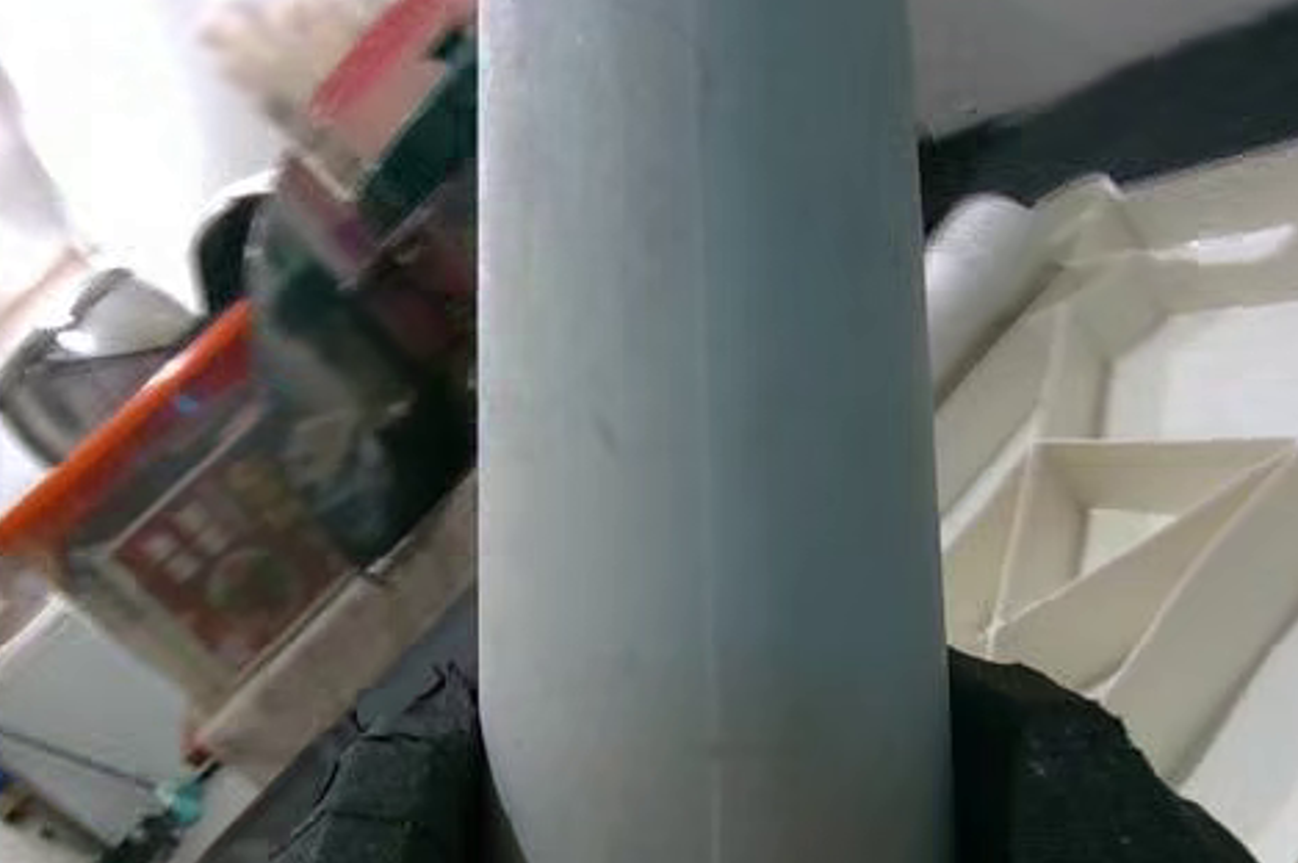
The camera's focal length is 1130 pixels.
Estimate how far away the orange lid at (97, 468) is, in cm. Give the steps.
Actual size: about 29.5 cm
Endpoints: (7, 549), (250, 332)
Size in pixels = sqrt((250 - 7)^2 + (549 - 332)^2) = 326 px
Distance = focal length * actual size / size in pixels = 1130 * 29.5 / 326 = 102.3 cm
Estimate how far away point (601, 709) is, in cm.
7.4
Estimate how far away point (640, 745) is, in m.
0.073
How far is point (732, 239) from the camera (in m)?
0.075
